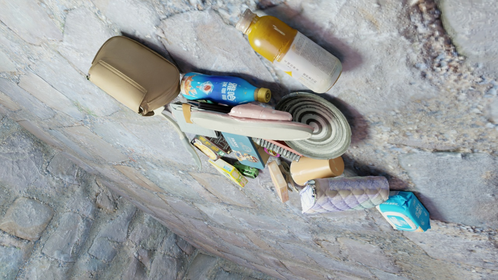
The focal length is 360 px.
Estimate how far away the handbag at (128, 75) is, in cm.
84.0
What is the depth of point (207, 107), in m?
0.841
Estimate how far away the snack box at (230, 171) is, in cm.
120.8
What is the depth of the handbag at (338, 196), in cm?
87.7
